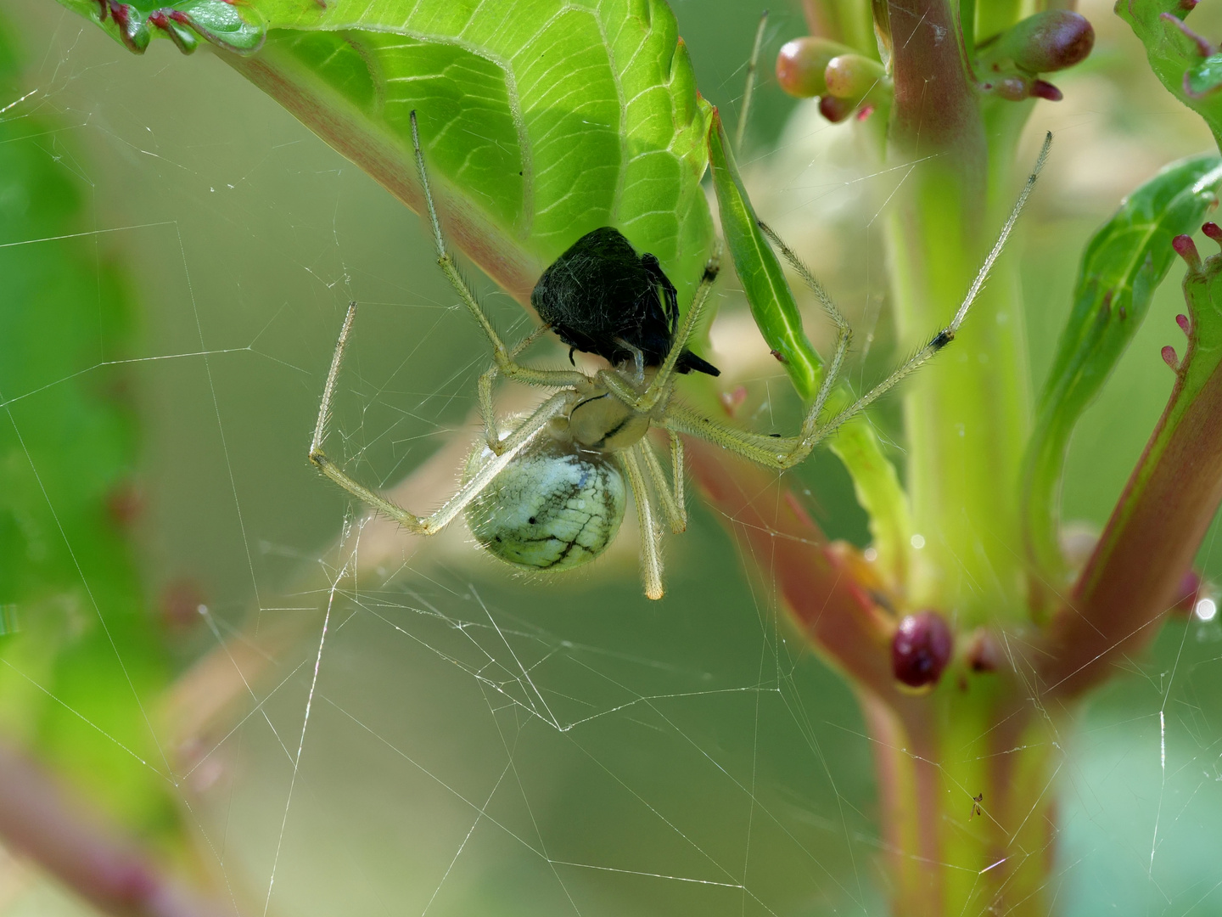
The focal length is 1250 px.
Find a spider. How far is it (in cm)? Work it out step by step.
Location: (608, 411)
Edges: (358, 497), (1000, 252)
Size in pixels = √((1000 − 358)² + (497 − 252)²) = 687 px
Actual size ≈ 2.0 cm
Distance from the camera = focal length × actual size / size in pixels = 1250 × 2.0 / 687 = 3.6 cm
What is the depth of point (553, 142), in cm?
2.8
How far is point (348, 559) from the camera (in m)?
0.043
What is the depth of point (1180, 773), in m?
0.038
